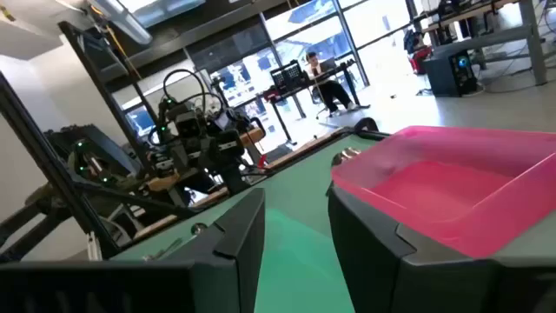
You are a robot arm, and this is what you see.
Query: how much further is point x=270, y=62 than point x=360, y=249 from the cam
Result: 14.3 feet
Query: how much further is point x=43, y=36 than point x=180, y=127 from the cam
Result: 8.3 feet
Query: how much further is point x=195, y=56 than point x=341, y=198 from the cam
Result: 13.6 feet
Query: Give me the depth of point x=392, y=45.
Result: 15.3 feet
